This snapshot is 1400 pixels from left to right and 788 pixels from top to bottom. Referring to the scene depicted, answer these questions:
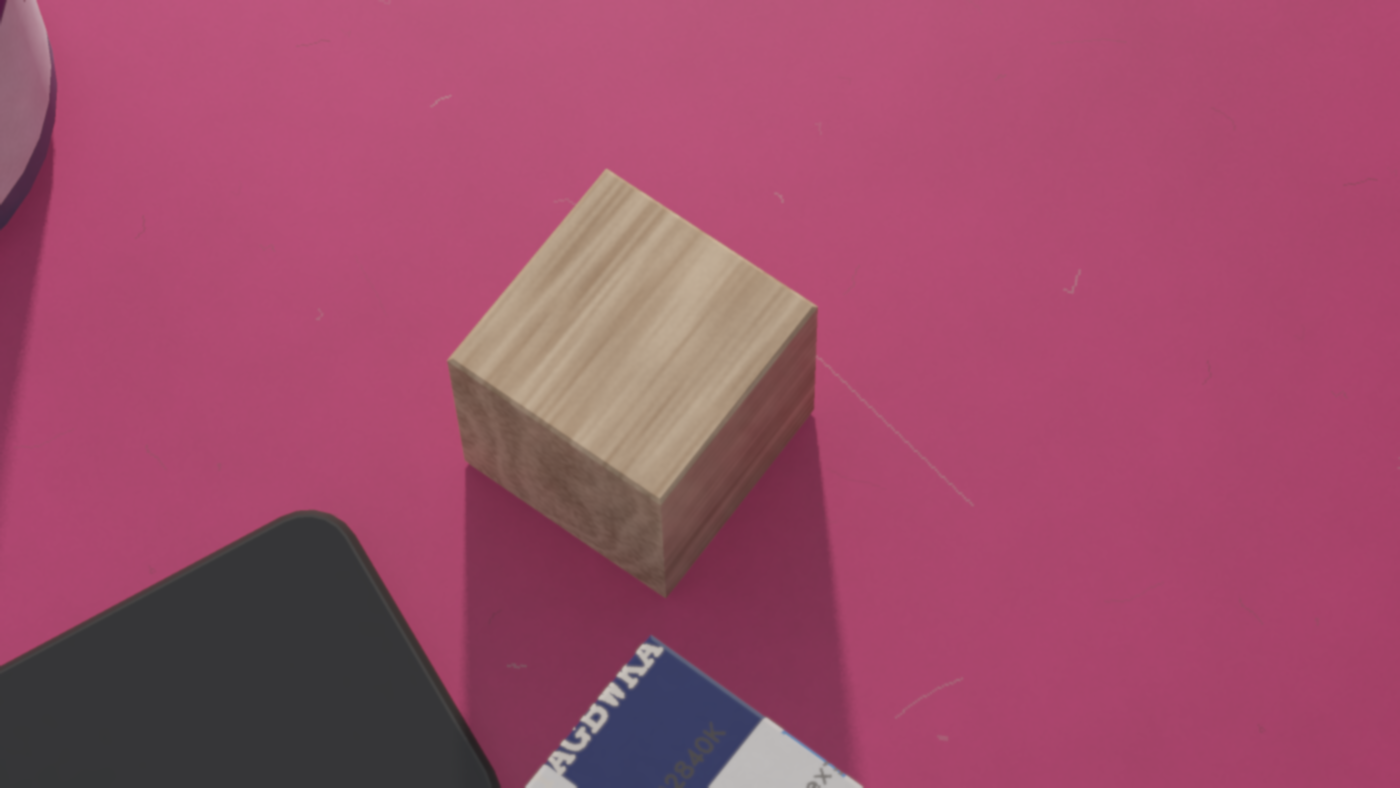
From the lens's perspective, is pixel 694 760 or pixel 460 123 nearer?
pixel 694 760

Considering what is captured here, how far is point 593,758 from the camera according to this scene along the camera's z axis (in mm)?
615

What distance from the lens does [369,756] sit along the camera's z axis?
0.65 metres

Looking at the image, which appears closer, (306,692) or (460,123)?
(306,692)

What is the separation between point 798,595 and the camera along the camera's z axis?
667 millimetres

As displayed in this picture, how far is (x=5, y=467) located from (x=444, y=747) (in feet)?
0.31

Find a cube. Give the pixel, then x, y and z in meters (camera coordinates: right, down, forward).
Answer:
(635,381), at (-0.011, -0.002, 0.635)

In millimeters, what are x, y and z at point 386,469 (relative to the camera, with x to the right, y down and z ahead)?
(-54, 13, 677)

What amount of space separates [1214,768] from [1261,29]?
0.466 feet

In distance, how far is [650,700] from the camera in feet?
2.03

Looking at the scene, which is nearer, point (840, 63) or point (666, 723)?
point (666, 723)

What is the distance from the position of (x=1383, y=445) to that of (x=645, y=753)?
149 millimetres

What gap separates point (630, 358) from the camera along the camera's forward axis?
0.64 metres

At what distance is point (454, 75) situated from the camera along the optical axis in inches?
27.88

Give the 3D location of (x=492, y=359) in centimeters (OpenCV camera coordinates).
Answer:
(-3.4, -0.6, 63.7)

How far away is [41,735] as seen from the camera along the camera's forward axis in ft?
2.13

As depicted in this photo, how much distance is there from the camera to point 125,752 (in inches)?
25.52

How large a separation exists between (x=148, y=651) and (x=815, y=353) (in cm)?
12.3
